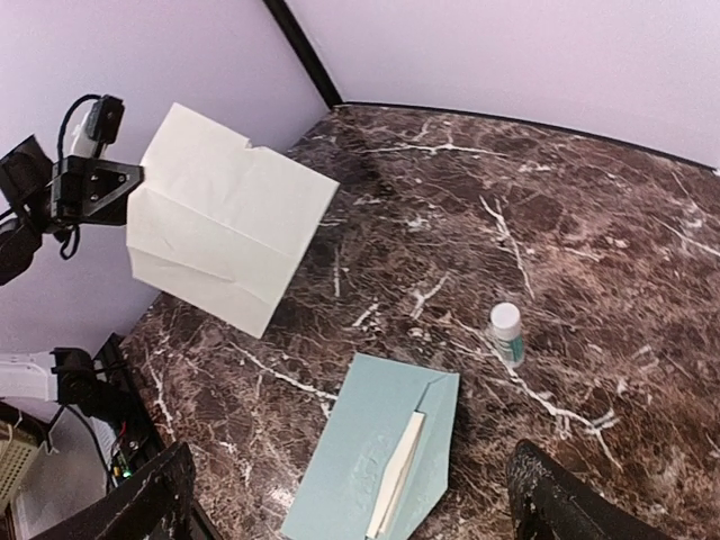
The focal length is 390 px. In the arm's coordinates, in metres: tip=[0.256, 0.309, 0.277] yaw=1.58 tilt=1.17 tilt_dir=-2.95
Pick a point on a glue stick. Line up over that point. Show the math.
Glue stick: pixel (506, 325)
Where the gripper would land: (471, 507)
Gap right in the picture ≈ 0.056 m
Gap up in the picture ≈ 0.126 m
Picture right, in the arm's axes = (cos(yaw), sin(yaw)) = (cos(1.58), sin(1.58)) = (-0.009, 1.000)
Picture up, in the arm's axes = (-sin(yaw), cos(yaw)) = (-1.000, -0.009)
Move = gap right · picture right + gap up · picture up = 0.056 · (-0.009, 1.000) + 0.126 · (-1.000, -0.009) = (-0.127, 0.055) m
New position = tip + move = (0.256, 0.309) + (-0.127, 0.055) = (0.129, 0.364) m
Length of the move = √((-0.127)² + 0.055²) = 0.138 m
Lined up already (within 0.02 m)? 0.138 ≥ 0.02, so no
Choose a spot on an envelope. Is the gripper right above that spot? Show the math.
Envelope: pixel (226, 213)
Where the gripper would land: (471, 507)
Gap right in the picture ≈ -0.158 m
Gap up in the picture ≈ 0.245 m
Picture right, in the arm's axes = (cos(yaw), sin(yaw)) = (cos(1.58), sin(1.58)) = (-0.009, 1.000)
Picture up, in the arm's axes = (-sin(yaw), cos(yaw)) = (-1.000, -0.009)
Move = gap right · picture right + gap up · picture up = -0.158 · (-0.009, 1.000) + 0.245 · (-1.000, -0.009) = (-0.244, -0.160) m
New position = tip + move = (0.256, 0.309) + (-0.244, -0.160) = (0.012, 0.149) m
Length of the move = √((-0.244)² + (-0.160)²) = 0.292 m
Lined up (within 0.02 m)? 0.292 ≥ 0.02, so no
